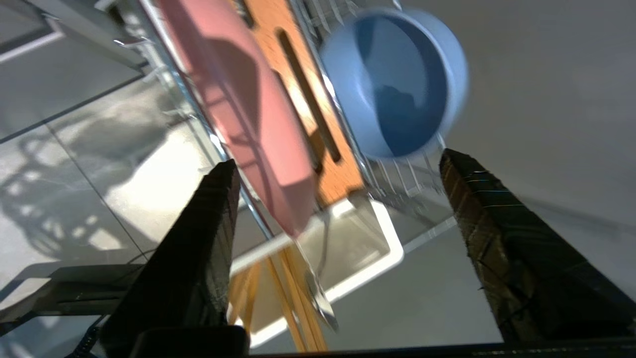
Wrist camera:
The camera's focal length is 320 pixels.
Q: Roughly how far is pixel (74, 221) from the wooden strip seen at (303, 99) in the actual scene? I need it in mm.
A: 787 millimeters
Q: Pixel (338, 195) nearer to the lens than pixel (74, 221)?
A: Yes
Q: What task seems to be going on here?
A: The gripper seems to be handling or putting away kitchen items at a dish rack.
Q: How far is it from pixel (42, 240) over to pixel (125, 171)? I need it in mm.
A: 252 millimeters
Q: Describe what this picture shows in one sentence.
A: A tilted view between two dark gripper fingers shows a wire dish rack with a blue cup or bowl, a pink item and an orange-brown slotted board, next to a white container with thin sticks and a metal utensil.
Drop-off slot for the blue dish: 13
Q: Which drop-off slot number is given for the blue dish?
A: The drop-off slot given for the blue dish is 13.
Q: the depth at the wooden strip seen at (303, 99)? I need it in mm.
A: 226 millimeters
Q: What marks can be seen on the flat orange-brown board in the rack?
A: Long dark slots
